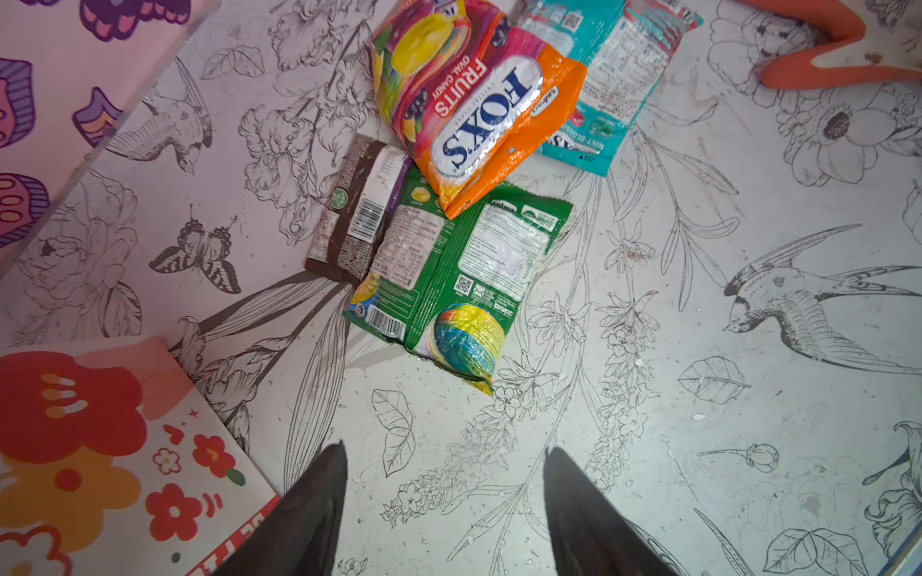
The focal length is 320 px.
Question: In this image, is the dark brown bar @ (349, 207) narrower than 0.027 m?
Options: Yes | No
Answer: No

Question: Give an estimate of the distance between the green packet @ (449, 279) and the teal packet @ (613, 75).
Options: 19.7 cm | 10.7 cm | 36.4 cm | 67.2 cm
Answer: 19.7 cm

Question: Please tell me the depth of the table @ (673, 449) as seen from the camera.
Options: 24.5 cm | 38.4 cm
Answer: 24.5 cm

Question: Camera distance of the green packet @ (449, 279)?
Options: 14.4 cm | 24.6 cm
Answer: 24.6 cm

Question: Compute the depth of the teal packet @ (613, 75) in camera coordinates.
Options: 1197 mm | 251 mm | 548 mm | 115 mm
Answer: 251 mm

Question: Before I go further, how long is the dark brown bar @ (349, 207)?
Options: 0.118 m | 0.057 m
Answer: 0.118 m

